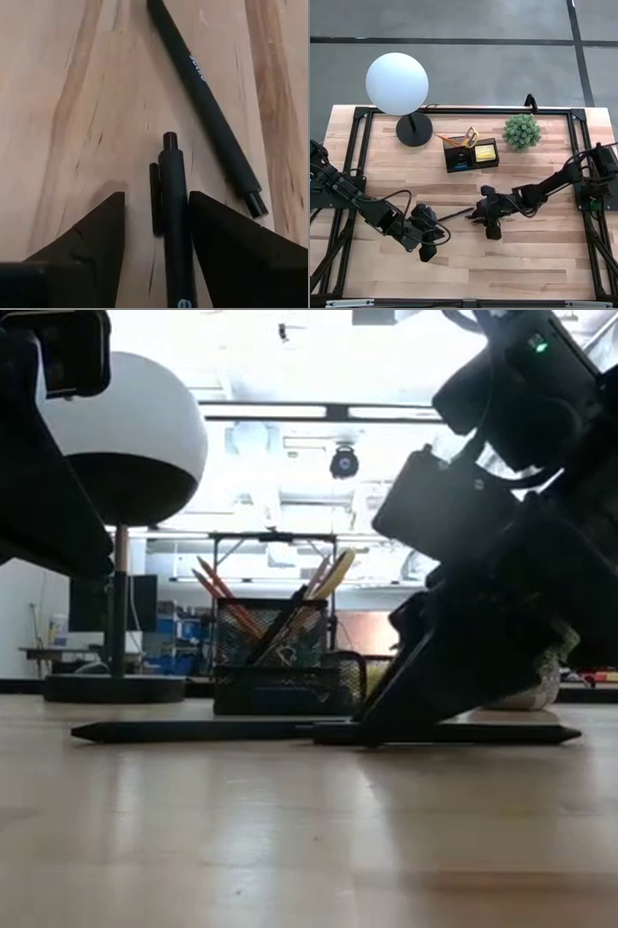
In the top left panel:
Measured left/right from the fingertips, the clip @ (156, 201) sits 0.1 inches left.
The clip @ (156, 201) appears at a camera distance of 3.8 inches.
